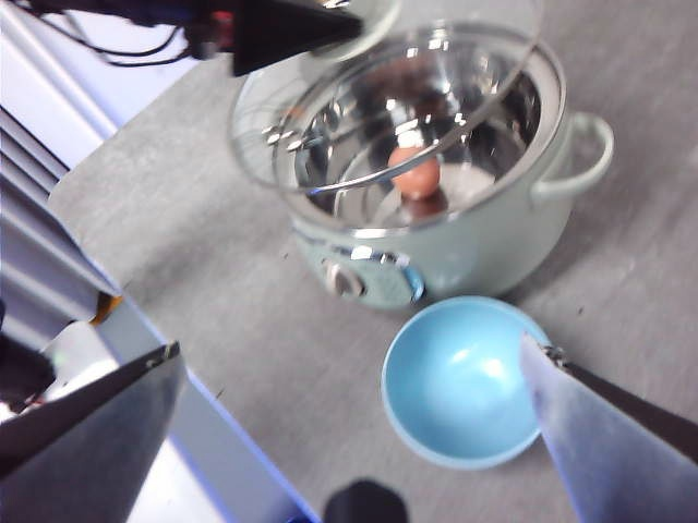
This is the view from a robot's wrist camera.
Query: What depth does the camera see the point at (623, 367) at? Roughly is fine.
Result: Roughly 36 cm
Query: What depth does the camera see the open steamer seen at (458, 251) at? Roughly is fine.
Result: Roughly 34 cm
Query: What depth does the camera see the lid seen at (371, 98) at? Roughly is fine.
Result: Roughly 46 cm
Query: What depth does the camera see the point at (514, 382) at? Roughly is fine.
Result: Roughly 37 cm
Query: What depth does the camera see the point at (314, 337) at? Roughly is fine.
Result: Roughly 47 cm
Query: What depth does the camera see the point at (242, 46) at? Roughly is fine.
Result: Roughly 34 cm
